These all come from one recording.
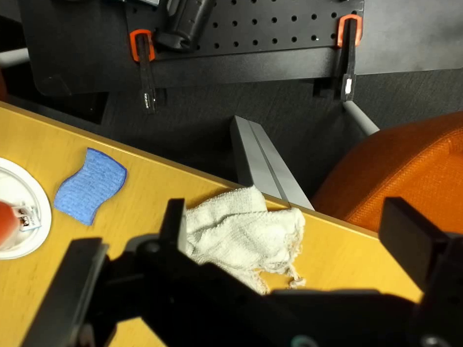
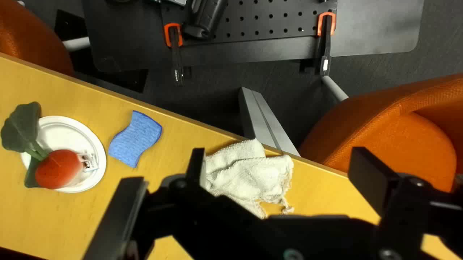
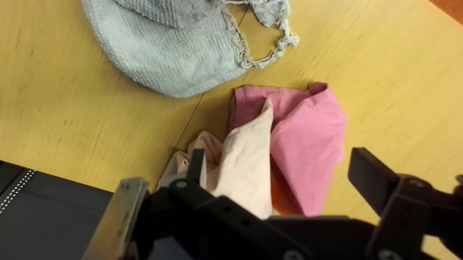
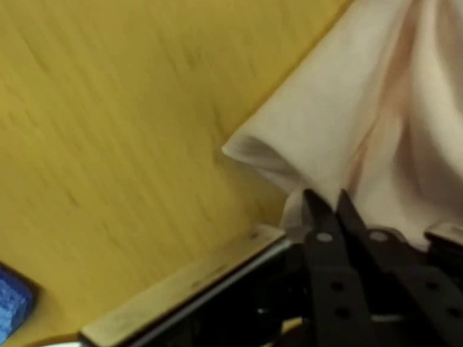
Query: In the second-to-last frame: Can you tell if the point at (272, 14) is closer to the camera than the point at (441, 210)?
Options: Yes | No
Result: No
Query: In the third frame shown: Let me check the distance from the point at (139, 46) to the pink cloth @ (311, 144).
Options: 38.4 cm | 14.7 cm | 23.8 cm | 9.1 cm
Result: 23.8 cm
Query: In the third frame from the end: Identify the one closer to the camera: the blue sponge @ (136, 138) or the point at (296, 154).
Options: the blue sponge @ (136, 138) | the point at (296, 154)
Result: the blue sponge @ (136, 138)
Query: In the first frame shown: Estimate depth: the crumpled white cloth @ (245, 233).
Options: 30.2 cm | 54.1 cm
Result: 54.1 cm
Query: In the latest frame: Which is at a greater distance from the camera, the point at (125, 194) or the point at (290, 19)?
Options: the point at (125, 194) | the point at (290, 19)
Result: the point at (125, 194)
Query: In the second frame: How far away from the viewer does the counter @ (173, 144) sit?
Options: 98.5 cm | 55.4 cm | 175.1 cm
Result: 55.4 cm
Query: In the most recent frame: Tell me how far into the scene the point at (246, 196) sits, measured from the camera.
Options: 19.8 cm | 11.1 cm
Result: 19.8 cm
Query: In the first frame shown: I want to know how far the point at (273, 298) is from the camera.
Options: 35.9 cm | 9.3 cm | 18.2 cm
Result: 9.3 cm
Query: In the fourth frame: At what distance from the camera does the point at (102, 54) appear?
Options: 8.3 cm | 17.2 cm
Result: 17.2 cm
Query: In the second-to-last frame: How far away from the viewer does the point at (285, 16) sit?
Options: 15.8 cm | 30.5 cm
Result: 30.5 cm
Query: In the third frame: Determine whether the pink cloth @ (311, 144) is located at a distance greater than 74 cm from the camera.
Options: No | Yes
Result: No
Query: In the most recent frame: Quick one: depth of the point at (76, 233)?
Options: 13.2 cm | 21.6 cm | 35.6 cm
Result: 21.6 cm
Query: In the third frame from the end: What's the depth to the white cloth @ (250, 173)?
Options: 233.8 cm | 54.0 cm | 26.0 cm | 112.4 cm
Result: 54.0 cm
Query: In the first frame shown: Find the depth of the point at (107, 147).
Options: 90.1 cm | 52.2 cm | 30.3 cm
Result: 52.2 cm
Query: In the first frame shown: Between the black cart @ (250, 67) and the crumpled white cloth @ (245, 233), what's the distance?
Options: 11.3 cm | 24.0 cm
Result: 24.0 cm
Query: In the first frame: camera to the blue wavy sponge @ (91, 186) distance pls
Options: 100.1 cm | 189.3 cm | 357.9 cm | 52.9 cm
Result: 52.9 cm
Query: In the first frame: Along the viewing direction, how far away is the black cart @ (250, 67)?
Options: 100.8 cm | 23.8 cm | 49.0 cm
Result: 49.0 cm
